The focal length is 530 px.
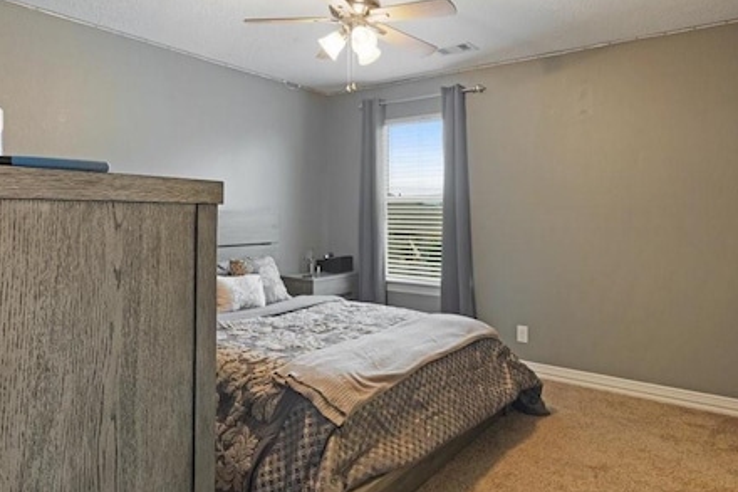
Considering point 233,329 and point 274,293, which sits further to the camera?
point 274,293

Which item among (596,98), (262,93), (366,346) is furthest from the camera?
(262,93)

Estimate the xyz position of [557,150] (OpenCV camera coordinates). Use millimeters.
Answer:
(1460, -745, 4044)

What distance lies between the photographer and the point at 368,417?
2212 mm

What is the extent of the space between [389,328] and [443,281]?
161cm

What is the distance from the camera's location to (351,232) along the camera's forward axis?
5280mm

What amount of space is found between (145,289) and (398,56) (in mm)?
3698

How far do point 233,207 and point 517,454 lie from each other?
2.89 metres

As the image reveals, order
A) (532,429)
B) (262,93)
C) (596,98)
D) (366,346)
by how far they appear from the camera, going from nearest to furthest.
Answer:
(366,346)
(532,429)
(596,98)
(262,93)

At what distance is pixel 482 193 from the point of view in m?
4.45

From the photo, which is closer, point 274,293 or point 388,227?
point 274,293

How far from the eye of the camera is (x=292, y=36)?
11.9 ft

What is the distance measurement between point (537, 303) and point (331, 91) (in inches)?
112

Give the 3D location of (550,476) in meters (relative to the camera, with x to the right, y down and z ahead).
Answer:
(0.89, 1.12, 2.68)

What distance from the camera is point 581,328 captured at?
401cm

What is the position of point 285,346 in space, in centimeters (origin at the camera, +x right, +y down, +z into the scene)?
(-41, 49, 264)

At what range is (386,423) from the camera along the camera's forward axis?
2.30 m

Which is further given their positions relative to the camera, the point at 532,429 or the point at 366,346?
the point at 532,429

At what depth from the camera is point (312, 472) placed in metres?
1.96

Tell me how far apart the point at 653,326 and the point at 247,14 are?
3438 mm

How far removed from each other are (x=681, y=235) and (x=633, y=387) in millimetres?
1110

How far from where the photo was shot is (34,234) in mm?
610

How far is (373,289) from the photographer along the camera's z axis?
4.99 meters
